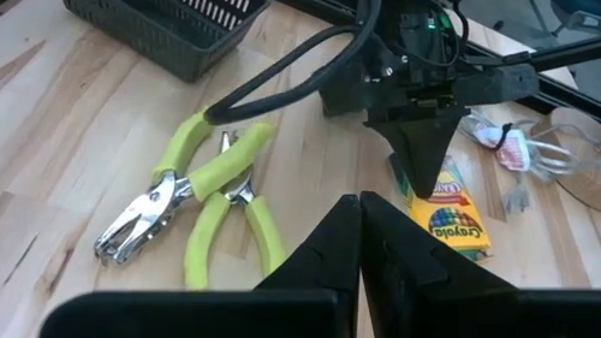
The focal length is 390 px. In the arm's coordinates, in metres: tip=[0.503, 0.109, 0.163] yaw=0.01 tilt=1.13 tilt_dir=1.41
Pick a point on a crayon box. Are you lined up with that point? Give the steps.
Crayon box: at (453, 214)
Going straight down, the gripper lands: below the image
Gap right in the image ≈ 0.168 m
Gap up in the image ≈ 0.127 m
Image right, in the arm's axes = (cos(yaw), sin(yaw)) = (cos(0.01), sin(0.01)) = (1.000, 0.010)
Image up, in the arm's axes = (-sin(yaw), cos(yaw)) = (-0.010, 1.000)
Move = gap right × image right + gap up × image up = 0.168 × (1.000, 0.010) + 0.127 × (-0.010, 1.000) = (0.167, 0.129) m
Goal = tip + move = (0.503, 0.109) + (0.167, 0.129) = (0.670, 0.238) m
Distance to move = √(0.167² + 0.129²) = 0.211 m
Lined up (within 0.02 m)? 0.211 ≥ 0.02, so no
